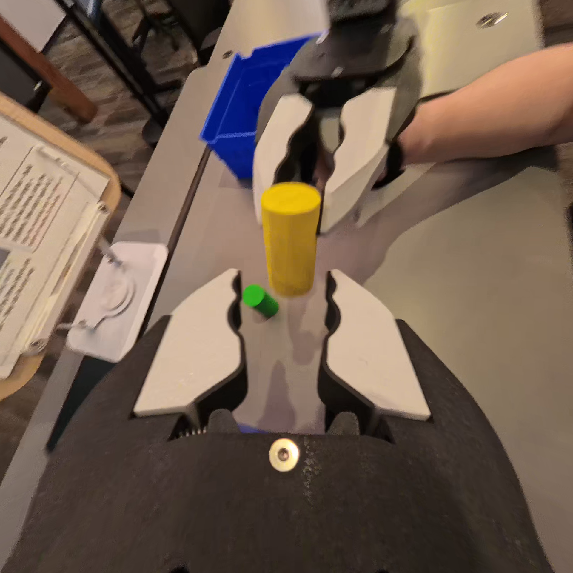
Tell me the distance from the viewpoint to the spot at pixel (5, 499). The spot at pixel (5, 499) sits 38.8 centimetres from the camera.
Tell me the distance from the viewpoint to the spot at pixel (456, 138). The spot at pixel (456, 138) sits 27.7 centimetres from the camera.
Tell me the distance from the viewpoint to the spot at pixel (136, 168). The spot at pixel (136, 168) sits 186.2 centimetres from the camera.
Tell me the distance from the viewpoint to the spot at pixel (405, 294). The spot at pixel (405, 294) sits 31.7 centimetres from the camera.
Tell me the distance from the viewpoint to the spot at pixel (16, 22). The spot at pixel (16, 22) sits 304.1 centimetres from the camera.
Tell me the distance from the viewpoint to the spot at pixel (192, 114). The spot at pixel (192, 114) sits 60.2 centimetres from the camera.
